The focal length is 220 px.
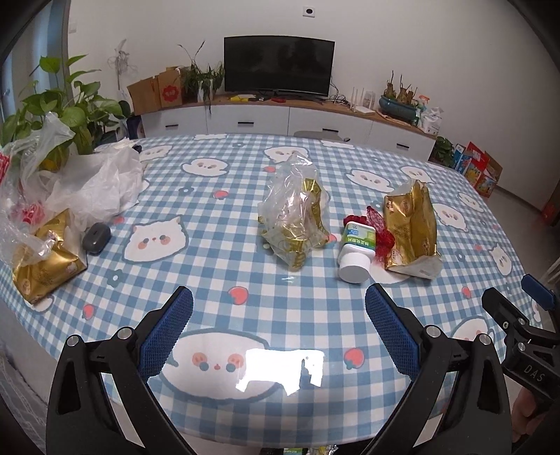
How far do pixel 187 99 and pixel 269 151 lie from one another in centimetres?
122.4

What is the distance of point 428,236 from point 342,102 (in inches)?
57.88

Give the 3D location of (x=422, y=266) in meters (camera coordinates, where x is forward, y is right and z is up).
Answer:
(0.222, 0.179, -0.046)

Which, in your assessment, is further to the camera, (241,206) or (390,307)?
(241,206)

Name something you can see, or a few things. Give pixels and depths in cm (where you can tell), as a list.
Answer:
- gold foil bag (411, 231): 28.9 cm
- blue checked cloth (245, 277): 24.8 cm
- potted plant (60, 115)
- white-capped green bottle (355, 252): 23.4 cm

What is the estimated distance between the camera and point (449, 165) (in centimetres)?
136.1

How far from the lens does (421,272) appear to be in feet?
0.755

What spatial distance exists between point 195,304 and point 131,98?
181.4cm

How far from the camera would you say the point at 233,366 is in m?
0.175

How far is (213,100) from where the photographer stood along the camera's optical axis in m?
1.239

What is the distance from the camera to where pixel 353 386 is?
16.3 centimetres

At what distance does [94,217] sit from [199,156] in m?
0.267

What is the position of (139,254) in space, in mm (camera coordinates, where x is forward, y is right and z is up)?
(255, -194, -35)

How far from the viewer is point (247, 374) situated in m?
0.171

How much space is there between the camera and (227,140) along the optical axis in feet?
1.651

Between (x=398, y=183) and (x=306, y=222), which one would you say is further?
(x=398, y=183)

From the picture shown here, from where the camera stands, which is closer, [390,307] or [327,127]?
[390,307]

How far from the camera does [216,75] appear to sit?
3.844 ft
